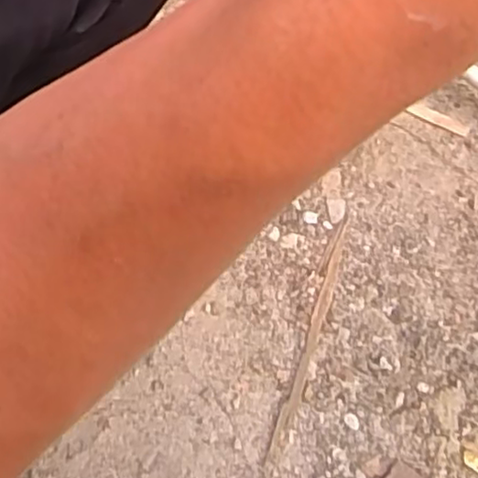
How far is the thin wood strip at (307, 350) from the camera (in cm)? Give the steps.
Endpoints: (347, 216), (263, 477)
True size: about 23.1 cm
Apparent size = sqrt((347 - 263)^2 + (477 - 216)^2) = 274 px
Focal length: about 680 px
Depth = focal length * true size / apparent size = 680 * 23.1 / 274 = 57.3 cm
